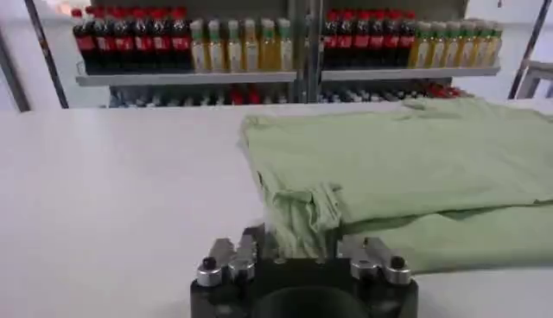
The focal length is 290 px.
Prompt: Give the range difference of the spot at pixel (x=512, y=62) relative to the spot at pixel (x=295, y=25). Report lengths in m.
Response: 0.852

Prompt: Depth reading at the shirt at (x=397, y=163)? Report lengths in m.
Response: 0.353

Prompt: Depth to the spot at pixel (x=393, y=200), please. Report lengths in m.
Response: 0.278

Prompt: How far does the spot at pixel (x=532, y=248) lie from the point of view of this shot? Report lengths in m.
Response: 0.224

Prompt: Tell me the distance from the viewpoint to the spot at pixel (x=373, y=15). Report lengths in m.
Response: 1.224

